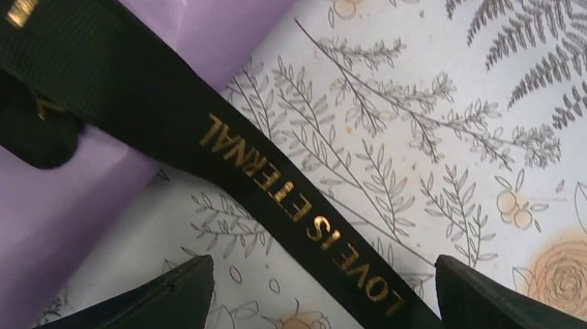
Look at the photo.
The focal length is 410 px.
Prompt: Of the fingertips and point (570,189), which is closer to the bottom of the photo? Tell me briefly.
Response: The fingertips are nearer the bottom of the photo than point (570,189).

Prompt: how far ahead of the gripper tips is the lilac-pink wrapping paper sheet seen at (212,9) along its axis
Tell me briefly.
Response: Close to 0.025 meters.

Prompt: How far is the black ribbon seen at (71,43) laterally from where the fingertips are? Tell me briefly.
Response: Maybe 0.053 meters to the left.

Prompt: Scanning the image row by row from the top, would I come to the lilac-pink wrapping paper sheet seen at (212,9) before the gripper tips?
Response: Yes.

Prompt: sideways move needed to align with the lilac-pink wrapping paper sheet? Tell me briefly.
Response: It comes to 0.028 meters to the left.

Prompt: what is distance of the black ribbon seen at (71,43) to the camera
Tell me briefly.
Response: About 0.085 meters.

